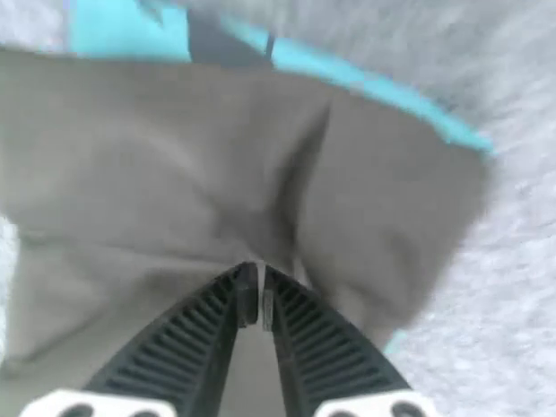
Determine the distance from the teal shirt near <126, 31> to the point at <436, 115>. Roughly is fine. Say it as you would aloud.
four inches

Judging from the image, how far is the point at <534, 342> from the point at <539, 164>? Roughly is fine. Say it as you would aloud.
four inches

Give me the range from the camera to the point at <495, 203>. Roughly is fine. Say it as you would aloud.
six inches

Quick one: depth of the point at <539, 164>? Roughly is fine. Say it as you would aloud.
six inches

